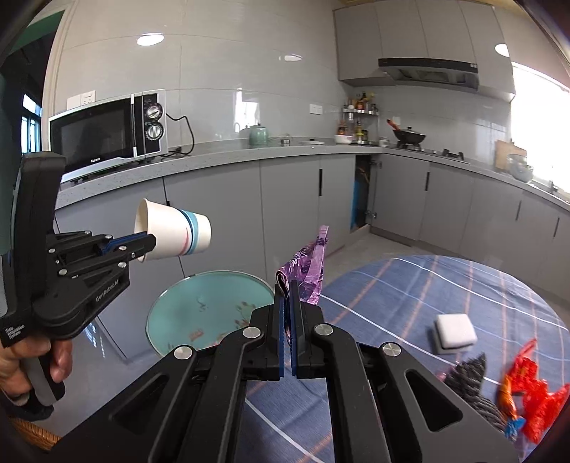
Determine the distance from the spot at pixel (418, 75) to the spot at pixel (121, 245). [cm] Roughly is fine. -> 239
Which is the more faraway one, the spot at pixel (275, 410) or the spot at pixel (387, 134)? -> spot at pixel (387, 134)
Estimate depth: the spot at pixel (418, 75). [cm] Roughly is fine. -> 136
